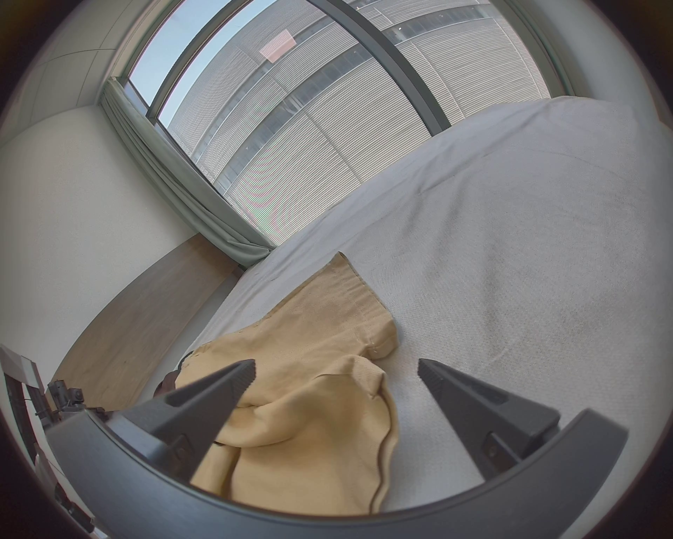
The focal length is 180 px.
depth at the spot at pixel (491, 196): 0.169 metres
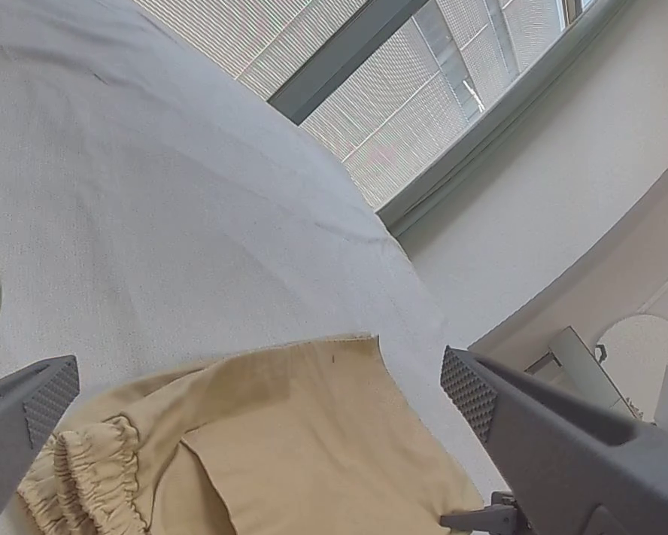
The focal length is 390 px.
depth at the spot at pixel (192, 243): 0.378 metres
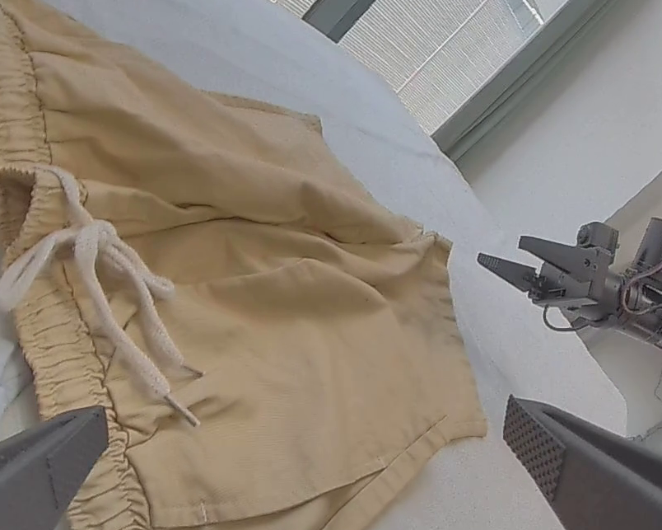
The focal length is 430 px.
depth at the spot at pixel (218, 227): 0.259 metres
